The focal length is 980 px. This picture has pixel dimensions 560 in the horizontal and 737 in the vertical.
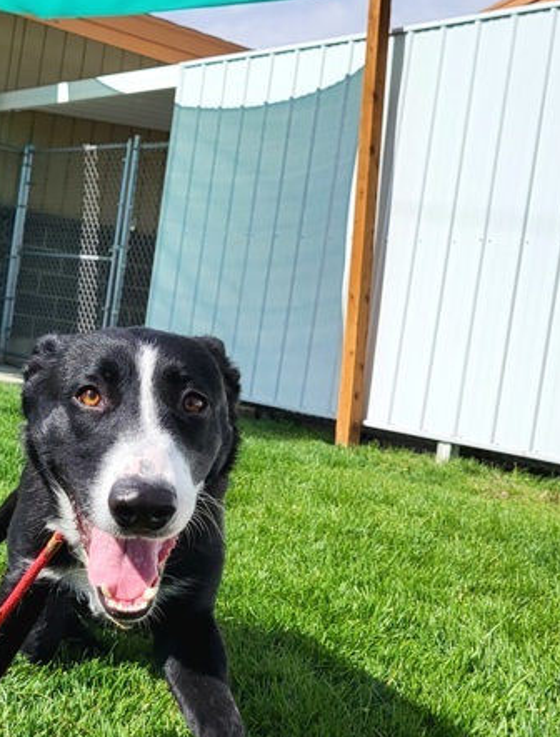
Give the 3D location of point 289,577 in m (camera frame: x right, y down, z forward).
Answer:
(0.03, 0.72, 3.31)

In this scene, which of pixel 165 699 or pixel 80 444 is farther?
pixel 165 699

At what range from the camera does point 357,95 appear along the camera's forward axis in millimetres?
7807

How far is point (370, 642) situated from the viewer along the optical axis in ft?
9.18

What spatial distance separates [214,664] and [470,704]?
32.9 inches

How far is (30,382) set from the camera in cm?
229

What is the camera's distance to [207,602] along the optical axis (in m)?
1.99

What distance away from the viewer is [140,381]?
1.98m

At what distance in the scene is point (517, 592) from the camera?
11.4 ft

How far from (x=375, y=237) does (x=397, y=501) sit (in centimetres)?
314

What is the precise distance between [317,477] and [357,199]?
2.68 m

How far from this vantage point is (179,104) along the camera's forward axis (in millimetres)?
9611

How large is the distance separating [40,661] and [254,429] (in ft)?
17.4

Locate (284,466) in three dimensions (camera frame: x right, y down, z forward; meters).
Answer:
(0.02, 0.57, 5.71)

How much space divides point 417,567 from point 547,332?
10.9ft

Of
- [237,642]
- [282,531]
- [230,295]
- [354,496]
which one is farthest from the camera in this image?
[230,295]

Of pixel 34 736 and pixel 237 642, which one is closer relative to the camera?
pixel 34 736

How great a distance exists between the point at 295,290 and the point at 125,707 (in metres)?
6.18

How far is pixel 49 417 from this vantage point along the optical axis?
6.73 ft

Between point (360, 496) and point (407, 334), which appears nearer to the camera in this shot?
point (360, 496)

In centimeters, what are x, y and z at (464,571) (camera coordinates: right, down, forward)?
(70, 77, 369)

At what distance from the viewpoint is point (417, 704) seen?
93.1 inches

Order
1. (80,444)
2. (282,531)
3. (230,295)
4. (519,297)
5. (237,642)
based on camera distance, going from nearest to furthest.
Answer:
(80,444) < (237,642) < (282,531) < (519,297) < (230,295)
